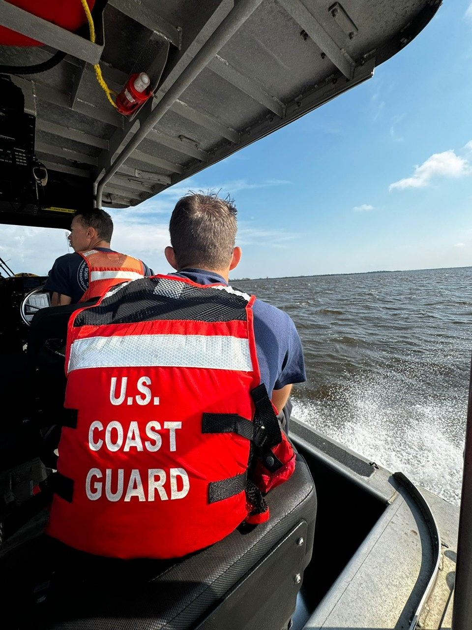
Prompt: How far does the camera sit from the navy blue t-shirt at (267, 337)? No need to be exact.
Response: The depth of the navy blue t-shirt at (267, 337) is 30 inches.

